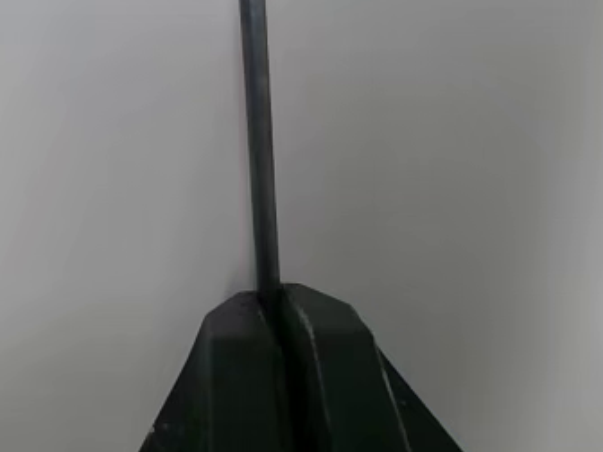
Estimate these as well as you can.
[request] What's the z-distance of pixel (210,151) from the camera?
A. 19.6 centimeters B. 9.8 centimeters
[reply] B
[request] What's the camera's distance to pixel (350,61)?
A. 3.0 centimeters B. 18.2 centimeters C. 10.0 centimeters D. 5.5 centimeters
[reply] C
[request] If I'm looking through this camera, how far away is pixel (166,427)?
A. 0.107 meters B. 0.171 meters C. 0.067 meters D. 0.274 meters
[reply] C
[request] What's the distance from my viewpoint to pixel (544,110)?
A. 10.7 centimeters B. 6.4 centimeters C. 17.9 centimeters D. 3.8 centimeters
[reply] A
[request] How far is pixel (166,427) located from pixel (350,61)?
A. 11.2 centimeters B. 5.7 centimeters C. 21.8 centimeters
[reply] B
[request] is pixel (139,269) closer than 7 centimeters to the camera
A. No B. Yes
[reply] A
